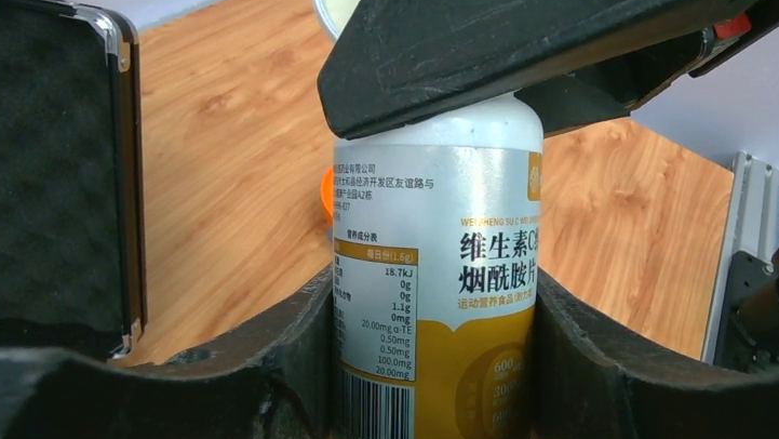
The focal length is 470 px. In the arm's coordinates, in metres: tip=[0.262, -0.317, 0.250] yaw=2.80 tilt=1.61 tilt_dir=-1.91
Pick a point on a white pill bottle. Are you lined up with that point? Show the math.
White pill bottle: pixel (437, 181)
Spot straight below the gripper: (436, 267)
Error right in the picture ≈ -0.011 m
Error up in the picture ≈ -0.022 m (measured parallel to the ground, though from here the point appears above the landing spot)
Picture right, in the arm's axes = (cos(yaw), sin(yaw)) = (cos(2.80), sin(2.80)) = (-0.942, 0.335)
Picture up, in the arm's axes = (-sin(yaw), cos(yaw)) = (-0.335, -0.942)
Move = error right · picture right + error up · picture up = -0.011 · (-0.942, 0.335) + (-0.022) · (-0.335, -0.942) = (0.018, 0.017) m
Goal = tip + move = (0.262, -0.317) + (0.018, 0.017) = (0.280, -0.300) m
Distance to move = √(0.018² + 0.017²) = 0.025 m
Lined up (within 0.02 m)? 0.025 ≥ 0.02, so no
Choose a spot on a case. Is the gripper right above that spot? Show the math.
Case: pixel (58, 211)
Spot straight below the gripper: (436, 267)
Error right in the picture ≈ -0.201 m
Error up in the picture ≈ 0.092 m
Picture right, in the arm's axes = (cos(yaw), sin(yaw)) = (cos(2.80), sin(2.80)) = (-0.942, 0.335)
Picture up, in the arm's axes = (-sin(yaw), cos(yaw)) = (-0.335, -0.942)
Move = error right · picture right + error up · picture up = -0.201 · (-0.942, 0.335) + 0.092 · (-0.335, -0.942) = (0.159, -0.154) m
Goal = tip + move = (0.262, -0.317) + (0.159, -0.154) = (0.421, -0.471) m
Distance to move = √(0.159² + (-0.154)²) = 0.221 m
Lined up (within 0.02 m)? 0.221 ≥ 0.02, so no
